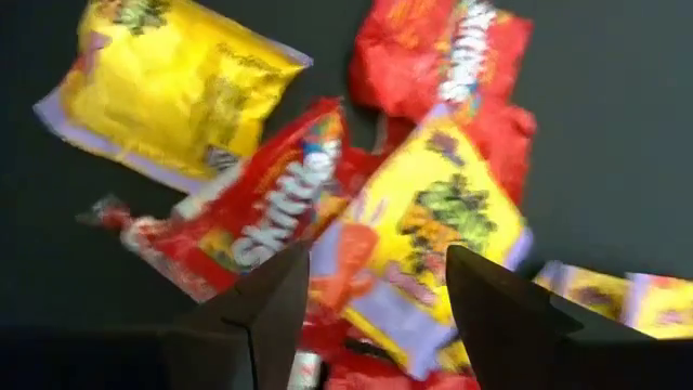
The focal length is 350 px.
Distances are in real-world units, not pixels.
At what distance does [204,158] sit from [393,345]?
9.7cm

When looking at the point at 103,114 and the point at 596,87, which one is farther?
the point at 596,87

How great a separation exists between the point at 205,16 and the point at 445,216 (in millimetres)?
116

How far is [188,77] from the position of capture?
0.406 feet

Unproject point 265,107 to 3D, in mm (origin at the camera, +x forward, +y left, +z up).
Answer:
(131, 32, 33)

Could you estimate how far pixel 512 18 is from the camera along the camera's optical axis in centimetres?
17.0

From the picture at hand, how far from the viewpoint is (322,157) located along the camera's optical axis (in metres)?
0.123

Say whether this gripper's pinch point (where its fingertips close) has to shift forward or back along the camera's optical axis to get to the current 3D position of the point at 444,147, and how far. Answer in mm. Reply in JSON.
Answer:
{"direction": "forward", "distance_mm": 19}

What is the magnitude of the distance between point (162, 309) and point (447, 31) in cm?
16.5

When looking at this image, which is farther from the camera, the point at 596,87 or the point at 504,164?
the point at 596,87

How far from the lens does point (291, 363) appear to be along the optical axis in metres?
0.085

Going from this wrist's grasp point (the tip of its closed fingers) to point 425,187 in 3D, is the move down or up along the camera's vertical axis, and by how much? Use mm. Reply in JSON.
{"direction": "up", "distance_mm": 21}

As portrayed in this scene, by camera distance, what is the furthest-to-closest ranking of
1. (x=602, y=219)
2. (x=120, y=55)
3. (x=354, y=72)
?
1. (x=602, y=219)
2. (x=354, y=72)
3. (x=120, y=55)

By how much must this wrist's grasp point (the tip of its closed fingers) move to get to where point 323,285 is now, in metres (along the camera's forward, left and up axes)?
(0.006, 0.019, -0.011)

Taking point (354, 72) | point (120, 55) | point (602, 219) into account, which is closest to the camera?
point (120, 55)

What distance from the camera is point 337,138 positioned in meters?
0.127

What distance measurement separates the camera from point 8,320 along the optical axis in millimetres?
118

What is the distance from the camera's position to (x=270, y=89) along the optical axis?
132 millimetres

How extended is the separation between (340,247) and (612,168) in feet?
0.506

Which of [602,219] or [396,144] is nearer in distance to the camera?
[396,144]

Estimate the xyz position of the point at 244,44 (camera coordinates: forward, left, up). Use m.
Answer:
(0.130, 0.039, 0.056)

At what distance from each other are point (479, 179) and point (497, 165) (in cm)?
2.8

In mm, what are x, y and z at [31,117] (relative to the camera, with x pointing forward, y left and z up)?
(125, 115, 28)

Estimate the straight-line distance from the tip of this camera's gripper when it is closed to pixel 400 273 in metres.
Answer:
0.019

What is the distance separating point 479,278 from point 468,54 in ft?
0.379

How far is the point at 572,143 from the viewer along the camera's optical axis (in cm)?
17.5

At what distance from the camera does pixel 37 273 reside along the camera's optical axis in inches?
4.76
